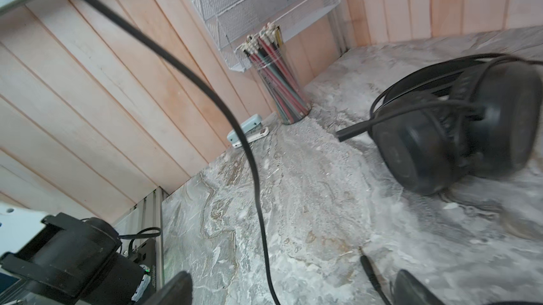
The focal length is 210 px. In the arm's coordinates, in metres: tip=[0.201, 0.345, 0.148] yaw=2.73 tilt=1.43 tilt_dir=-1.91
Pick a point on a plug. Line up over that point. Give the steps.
Plug: at (368, 265)
Where the gripper would land: below the image
Offset right in the image ≈ 0.023 m
Offset up in the image ≈ 0.068 m
Image right, in the arm's axes = (cos(yaw), sin(yaw)) = (cos(2.73), sin(2.73)) = (-0.916, 0.400)
Image up, in the arm's axes = (-sin(yaw), cos(yaw)) = (-0.400, -0.916)
Move = offset right × image right + offset up × image up = 0.023 × (-0.916, 0.400) + 0.068 × (-0.400, -0.916) = (-0.048, -0.053) m
Target = tip + move = (0.201, 0.345) + (-0.048, -0.053) = (0.153, 0.292) m
Distance to move = √((-0.048)² + (-0.053)²) = 0.072 m
Already lined up (within 0.02 m)? 0.072 ≥ 0.02, so no
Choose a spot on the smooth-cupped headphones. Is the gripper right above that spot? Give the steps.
Smooth-cupped headphones: at (457, 122)
Where the gripper would land: below the image
Offset right in the image ≈ 0.133 m
Offset up in the image ≈ 0.111 m
Image right, in the arm's axes = (cos(yaw), sin(yaw)) = (cos(2.73), sin(2.73)) = (-0.916, 0.400)
Image up, in the arm's axes = (-sin(yaw), cos(yaw)) = (-0.400, -0.916)
Move = offset right × image right + offset up × image up = 0.133 × (-0.916, 0.400) + 0.111 × (-0.400, -0.916) = (-0.166, -0.048) m
Target = tip + move = (0.201, 0.345) + (-0.166, -0.048) = (0.035, 0.297) m
Distance to move = √((-0.166)² + (-0.048)²) = 0.173 m
Lined up (within 0.02 m)? 0.173 ≥ 0.02, so no
